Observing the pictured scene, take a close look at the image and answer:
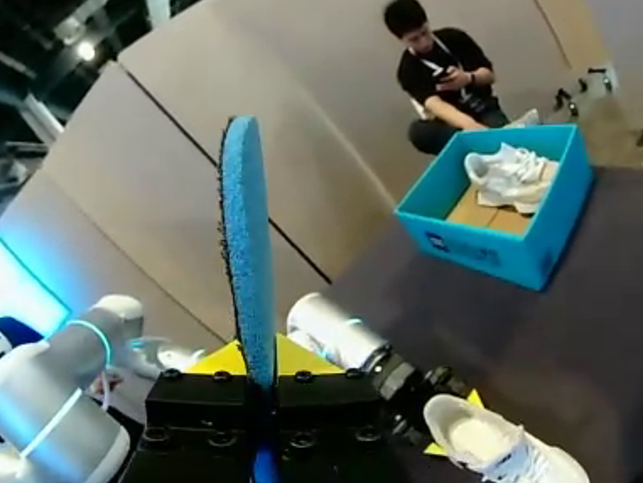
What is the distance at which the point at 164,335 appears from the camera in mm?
1982

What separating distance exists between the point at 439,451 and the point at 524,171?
1.792 feet

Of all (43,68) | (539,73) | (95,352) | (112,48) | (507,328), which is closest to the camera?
(95,352)

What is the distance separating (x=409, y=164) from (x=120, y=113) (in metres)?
1.64

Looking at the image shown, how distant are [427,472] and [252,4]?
2009 millimetres

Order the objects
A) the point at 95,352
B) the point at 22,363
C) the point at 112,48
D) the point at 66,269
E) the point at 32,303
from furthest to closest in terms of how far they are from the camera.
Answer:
the point at 112,48, the point at 66,269, the point at 32,303, the point at 95,352, the point at 22,363

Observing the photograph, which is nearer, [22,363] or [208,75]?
[22,363]

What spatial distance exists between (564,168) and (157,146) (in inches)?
62.43

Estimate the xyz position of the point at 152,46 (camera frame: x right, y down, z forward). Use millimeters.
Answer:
(-773, -916, 1351)

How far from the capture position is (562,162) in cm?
52.6

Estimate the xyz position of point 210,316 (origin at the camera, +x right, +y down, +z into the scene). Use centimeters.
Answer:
(-66.3, 46.8, 205.7)

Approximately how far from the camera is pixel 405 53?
1.57 meters

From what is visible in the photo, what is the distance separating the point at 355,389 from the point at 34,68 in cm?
648.9

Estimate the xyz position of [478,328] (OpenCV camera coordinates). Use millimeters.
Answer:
(299, 167, 614)

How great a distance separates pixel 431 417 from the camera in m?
0.43

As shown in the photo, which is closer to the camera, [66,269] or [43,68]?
[66,269]

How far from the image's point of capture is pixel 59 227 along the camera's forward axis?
1.59 meters

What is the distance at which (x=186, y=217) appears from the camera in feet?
5.55

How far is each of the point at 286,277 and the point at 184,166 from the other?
2.510 feet

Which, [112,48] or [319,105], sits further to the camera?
[112,48]

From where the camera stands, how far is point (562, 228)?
0.56m

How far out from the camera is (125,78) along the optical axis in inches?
51.99

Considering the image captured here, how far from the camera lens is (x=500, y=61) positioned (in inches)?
71.96
